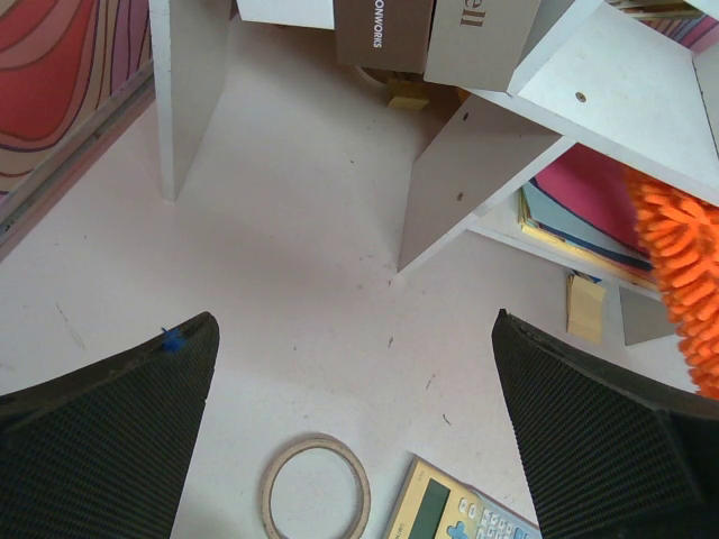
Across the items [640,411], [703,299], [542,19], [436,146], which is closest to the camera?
[640,411]

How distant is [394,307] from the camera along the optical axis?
458 mm

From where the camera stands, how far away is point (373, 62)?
20.5 centimetres

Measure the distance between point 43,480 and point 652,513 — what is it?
9.7 cm

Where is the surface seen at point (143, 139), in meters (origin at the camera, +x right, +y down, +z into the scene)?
(-0.211, -0.126, 0.427)

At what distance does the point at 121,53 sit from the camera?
45.9 cm

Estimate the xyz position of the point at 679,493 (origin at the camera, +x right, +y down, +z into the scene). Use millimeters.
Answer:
(47, 33, 65)

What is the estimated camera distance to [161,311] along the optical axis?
37.5 centimetres

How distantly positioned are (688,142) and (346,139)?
1.085 ft

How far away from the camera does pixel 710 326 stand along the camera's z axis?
1.092 feet

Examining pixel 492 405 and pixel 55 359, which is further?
pixel 492 405

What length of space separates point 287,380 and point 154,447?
0.969ft

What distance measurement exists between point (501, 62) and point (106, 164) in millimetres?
360

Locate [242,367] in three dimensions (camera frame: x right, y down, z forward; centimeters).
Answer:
(-10.2, 8.6, 38.2)

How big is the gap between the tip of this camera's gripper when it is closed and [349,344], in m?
0.281

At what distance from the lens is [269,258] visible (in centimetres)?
42.8

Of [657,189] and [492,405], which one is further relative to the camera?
[492,405]

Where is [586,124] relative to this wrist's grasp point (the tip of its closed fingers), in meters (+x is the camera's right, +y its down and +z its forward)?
(0.140, -0.106, 0.116)

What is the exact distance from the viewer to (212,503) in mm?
337

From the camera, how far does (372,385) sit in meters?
0.418

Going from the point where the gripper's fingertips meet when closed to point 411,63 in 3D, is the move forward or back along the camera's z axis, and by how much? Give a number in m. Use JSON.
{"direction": "forward", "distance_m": 0.056}

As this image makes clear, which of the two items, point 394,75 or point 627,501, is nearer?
point 627,501

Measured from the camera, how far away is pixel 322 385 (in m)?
0.400

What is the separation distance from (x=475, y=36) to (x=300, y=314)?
286mm

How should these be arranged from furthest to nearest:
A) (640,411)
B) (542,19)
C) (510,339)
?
(542,19) > (510,339) > (640,411)

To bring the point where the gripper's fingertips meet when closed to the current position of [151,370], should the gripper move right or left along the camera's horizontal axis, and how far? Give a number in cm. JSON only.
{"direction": "left", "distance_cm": 4.6}

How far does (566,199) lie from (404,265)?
0.166 metres
